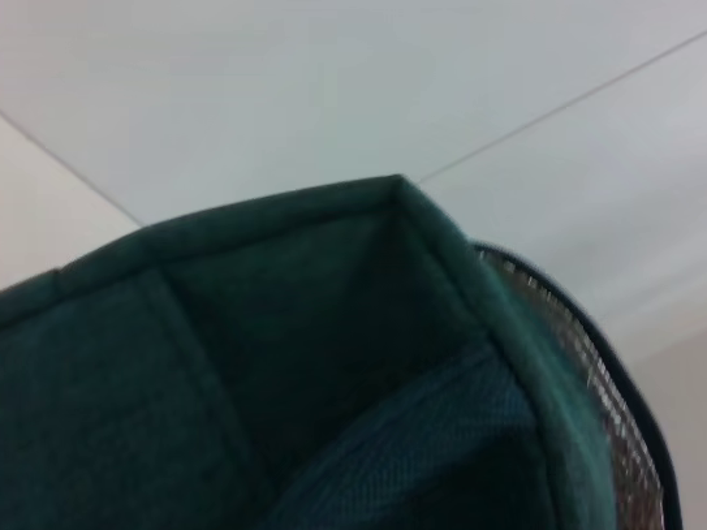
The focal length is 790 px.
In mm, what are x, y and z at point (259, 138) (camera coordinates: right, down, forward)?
(-63, -85, 531)

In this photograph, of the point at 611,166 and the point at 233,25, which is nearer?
the point at 233,25

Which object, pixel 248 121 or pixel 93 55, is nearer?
pixel 93 55

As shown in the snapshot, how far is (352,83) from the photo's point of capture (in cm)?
51.7

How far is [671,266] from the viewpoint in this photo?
1091 millimetres

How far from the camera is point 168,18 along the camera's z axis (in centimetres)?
41.8

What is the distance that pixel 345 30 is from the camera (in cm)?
47.3

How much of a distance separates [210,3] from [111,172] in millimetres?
143

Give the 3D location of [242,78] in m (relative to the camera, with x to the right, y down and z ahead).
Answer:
(-0.067, -0.112, 0.476)

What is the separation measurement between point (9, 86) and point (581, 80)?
16.08 inches

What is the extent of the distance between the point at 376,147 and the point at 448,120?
5.7cm

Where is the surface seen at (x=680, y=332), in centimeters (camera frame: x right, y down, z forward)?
(58.9, 12.2, 146.6)

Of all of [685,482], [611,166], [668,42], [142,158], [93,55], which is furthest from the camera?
[685,482]

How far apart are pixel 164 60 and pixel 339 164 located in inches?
7.11

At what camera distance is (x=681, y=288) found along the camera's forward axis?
1.211m

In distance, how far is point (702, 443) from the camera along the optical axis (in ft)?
4.895

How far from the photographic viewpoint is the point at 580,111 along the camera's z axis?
650 mm

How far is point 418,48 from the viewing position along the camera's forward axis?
51.2 centimetres

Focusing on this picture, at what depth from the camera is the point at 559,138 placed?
0.675m

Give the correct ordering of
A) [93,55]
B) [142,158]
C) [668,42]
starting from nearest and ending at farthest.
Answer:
[93,55], [142,158], [668,42]

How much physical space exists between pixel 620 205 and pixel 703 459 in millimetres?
842

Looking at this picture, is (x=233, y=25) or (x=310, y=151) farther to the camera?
(x=310, y=151)

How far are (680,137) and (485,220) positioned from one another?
0.648ft
